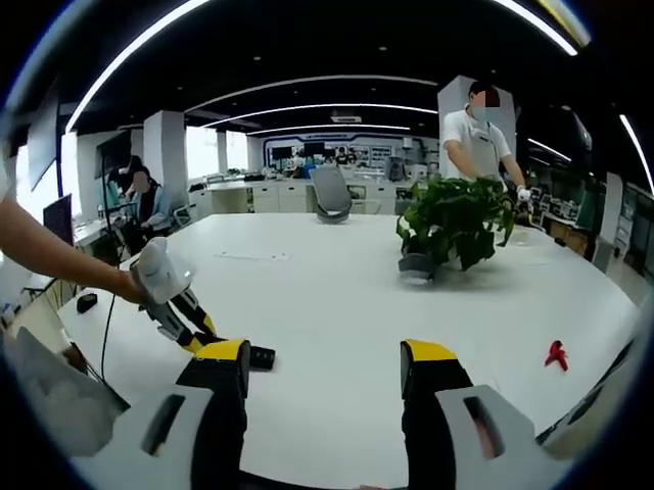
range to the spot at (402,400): 24.4 centimetres
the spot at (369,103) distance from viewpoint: 407.3 centimetres
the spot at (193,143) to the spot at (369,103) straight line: 411.8 centimetres
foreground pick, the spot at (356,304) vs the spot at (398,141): The spot at (356,304)
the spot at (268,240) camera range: 86.4 centimetres
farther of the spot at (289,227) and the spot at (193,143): The spot at (193,143)
